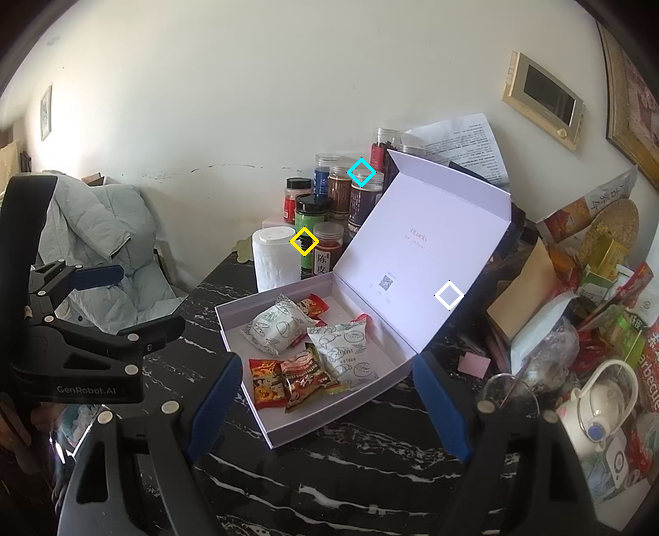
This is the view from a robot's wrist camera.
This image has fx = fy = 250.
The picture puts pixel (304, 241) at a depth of 52 centimeters.
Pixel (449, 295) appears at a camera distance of 31 centimeters.
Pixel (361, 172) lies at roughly 42 centimeters from the camera.
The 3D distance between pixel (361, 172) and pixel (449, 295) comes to 26 centimeters.
